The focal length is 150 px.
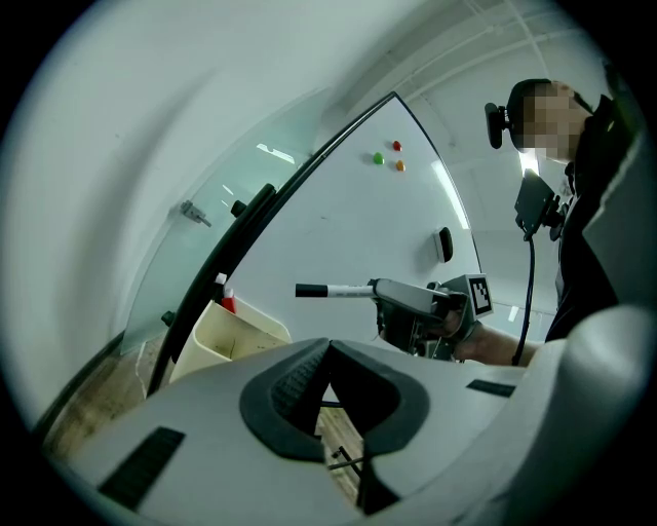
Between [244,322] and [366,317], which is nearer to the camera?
[244,322]

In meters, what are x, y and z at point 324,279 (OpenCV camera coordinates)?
(-0.006, 0.033, 0.274)

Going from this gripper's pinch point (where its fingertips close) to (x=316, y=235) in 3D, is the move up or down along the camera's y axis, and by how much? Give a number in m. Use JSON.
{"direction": "up", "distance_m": 0.098}

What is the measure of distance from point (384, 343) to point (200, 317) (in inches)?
15.42

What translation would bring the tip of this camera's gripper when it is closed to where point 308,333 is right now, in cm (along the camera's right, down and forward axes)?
(-4.4, 7.7, 15.6)

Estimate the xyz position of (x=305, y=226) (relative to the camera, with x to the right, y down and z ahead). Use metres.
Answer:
(-0.038, -0.058, 0.252)

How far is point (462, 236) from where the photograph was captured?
0.555 meters

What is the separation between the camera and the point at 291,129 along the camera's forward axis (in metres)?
1.055

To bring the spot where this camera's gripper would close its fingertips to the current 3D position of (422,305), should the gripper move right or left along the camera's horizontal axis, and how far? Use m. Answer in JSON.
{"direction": "right", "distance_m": 0.107}

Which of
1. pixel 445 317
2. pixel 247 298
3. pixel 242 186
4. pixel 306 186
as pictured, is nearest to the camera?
pixel 445 317

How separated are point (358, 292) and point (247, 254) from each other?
167 mm

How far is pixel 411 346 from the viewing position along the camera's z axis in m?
0.178

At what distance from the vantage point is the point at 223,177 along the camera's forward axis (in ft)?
2.504

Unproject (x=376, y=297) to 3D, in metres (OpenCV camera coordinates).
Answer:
(0.061, 0.045, 0.189)

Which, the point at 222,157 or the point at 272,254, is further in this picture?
the point at 222,157

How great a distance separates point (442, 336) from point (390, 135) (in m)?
0.469

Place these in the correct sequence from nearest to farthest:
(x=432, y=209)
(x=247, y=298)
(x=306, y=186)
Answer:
(x=247, y=298) < (x=306, y=186) < (x=432, y=209)

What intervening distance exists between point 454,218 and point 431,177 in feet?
0.692

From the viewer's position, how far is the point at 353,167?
11.23 inches

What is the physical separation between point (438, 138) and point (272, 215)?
2.782 metres

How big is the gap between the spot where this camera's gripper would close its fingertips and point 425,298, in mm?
128

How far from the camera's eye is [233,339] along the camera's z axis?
0.164m

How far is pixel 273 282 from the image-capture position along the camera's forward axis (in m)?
0.235

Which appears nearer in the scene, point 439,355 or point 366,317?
point 439,355

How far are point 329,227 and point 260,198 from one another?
4.86 inches

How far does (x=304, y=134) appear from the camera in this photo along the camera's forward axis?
126.7 centimetres

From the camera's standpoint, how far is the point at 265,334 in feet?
0.596
